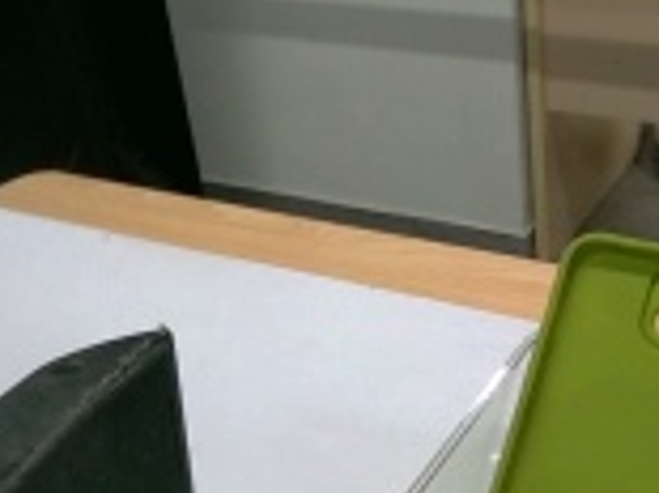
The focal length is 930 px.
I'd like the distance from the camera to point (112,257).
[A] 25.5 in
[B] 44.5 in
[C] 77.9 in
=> A
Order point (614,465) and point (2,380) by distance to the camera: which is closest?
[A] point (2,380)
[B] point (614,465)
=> B
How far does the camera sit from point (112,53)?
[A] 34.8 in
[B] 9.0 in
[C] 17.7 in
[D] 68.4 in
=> D
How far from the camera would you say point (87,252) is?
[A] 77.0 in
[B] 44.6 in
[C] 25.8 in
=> C
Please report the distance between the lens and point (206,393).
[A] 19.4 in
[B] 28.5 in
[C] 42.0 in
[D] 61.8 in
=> A
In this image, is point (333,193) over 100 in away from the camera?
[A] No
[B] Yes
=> A
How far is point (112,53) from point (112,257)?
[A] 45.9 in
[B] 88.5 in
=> A
